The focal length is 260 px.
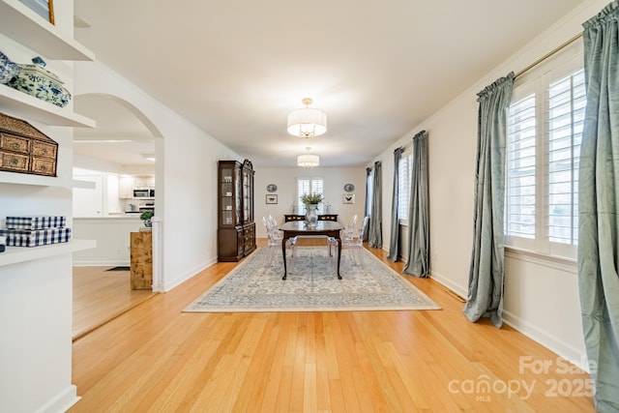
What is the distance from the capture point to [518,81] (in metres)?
2.40

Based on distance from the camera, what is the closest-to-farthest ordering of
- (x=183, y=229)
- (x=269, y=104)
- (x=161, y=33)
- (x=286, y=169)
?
(x=161, y=33) < (x=269, y=104) < (x=183, y=229) < (x=286, y=169)

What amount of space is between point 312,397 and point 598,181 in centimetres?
215

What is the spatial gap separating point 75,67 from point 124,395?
260 cm

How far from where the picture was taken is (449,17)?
6.17ft

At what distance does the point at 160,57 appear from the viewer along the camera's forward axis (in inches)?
93.6

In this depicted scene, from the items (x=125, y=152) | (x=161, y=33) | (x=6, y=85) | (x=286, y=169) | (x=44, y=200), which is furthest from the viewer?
(x=286, y=169)

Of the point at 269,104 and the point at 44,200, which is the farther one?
the point at 269,104

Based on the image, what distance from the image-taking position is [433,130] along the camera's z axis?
3969 mm

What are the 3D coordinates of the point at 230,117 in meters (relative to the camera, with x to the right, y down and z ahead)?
(-1.20, -1.35, 3.97)

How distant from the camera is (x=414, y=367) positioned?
1880mm

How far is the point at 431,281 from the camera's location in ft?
12.7

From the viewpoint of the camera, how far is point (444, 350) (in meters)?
2.09

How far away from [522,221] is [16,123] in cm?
351

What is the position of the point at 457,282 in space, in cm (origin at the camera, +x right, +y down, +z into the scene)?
(192, 99, 339)

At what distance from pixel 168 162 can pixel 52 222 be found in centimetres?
245

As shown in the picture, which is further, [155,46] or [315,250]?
[315,250]

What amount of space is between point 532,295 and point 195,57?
3.63m

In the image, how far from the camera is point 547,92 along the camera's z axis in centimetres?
211

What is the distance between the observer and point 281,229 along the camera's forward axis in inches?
171

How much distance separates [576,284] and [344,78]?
261 centimetres

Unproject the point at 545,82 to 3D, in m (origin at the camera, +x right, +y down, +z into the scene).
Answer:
(1.93, -1.01, 2.14)
